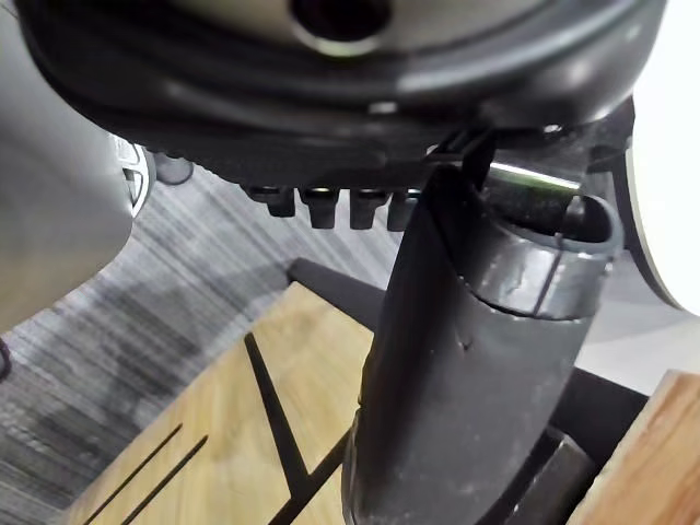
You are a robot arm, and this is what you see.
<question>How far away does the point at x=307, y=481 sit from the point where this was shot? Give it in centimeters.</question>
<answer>20.6 centimeters or so.</answer>
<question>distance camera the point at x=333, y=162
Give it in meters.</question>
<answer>0.066 meters, roughly.</answer>
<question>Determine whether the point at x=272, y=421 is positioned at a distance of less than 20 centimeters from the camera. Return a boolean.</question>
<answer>false</answer>
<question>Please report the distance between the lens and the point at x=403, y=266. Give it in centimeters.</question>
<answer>The depth is 6.2 centimeters.</answer>
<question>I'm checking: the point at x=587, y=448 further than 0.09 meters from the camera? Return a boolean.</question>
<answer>true</answer>
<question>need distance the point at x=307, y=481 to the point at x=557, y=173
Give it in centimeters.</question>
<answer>Roughly 22.2 centimeters.</answer>
